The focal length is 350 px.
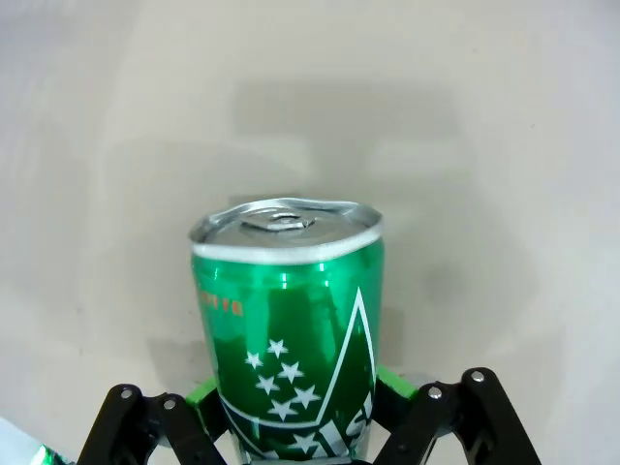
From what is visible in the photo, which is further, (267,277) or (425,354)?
(425,354)

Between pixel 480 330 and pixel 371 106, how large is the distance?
10.7cm

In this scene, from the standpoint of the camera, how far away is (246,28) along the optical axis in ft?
0.35

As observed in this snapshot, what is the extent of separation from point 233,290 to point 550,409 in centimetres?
20.5

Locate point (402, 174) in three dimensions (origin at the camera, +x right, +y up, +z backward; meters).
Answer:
(0.033, 0.023, -0.122)

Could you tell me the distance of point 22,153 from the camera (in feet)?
0.39

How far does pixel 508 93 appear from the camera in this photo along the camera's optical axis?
0.11 metres

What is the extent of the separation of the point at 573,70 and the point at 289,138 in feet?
0.42

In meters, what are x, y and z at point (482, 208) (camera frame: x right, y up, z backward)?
(0.068, 0.012, -0.125)

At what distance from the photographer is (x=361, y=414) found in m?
0.09

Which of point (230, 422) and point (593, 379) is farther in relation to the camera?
point (593, 379)

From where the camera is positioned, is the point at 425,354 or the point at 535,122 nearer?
the point at 535,122

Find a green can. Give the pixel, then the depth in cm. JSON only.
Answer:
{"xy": [288, 330], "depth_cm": 7.4}

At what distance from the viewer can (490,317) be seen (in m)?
0.14

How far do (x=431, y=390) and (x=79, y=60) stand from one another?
0.592 feet

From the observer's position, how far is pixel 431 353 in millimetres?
143

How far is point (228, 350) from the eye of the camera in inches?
3.13

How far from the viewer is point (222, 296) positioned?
0.07 meters
